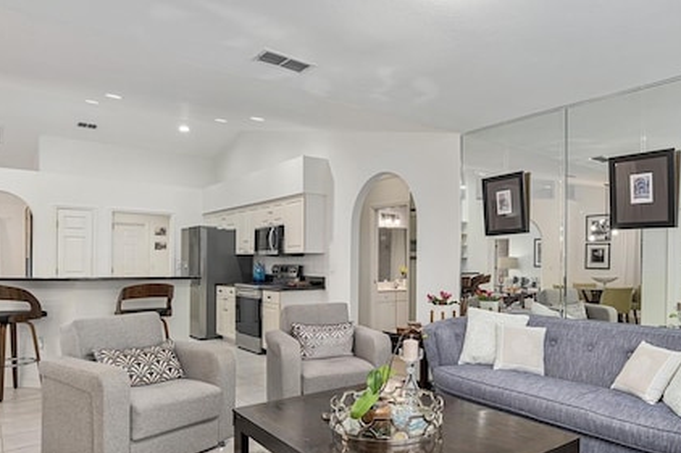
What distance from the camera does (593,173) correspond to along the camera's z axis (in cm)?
384

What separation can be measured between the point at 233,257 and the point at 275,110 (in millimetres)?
3286

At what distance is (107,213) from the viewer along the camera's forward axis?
9000mm

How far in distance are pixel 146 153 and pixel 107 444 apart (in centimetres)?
764

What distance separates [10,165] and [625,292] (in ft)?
31.6

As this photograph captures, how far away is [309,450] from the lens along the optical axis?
210 cm

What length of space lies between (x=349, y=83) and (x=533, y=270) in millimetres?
2256

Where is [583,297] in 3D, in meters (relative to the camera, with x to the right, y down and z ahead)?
(2.00, 0.58, 3.83)

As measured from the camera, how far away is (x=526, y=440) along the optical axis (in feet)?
6.87

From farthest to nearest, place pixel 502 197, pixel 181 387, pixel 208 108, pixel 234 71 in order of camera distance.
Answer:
pixel 208 108 > pixel 502 197 > pixel 234 71 > pixel 181 387

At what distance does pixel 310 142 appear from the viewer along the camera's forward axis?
285 inches

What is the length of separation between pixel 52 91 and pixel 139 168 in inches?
143

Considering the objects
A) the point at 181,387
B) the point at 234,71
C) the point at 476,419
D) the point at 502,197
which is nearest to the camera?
the point at 476,419

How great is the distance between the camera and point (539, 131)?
433cm

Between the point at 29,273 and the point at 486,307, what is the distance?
7884 mm

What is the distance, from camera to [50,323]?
4.94 metres

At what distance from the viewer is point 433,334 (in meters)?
3.81

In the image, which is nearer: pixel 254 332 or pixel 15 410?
pixel 15 410

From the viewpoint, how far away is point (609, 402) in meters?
2.60

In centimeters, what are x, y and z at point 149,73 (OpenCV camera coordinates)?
(-171, -138, 498)

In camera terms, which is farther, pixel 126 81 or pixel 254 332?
pixel 254 332

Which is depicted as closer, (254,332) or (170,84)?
(170,84)

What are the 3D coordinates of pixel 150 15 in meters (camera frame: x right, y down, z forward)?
(-1.03, -1.16, 3.05)
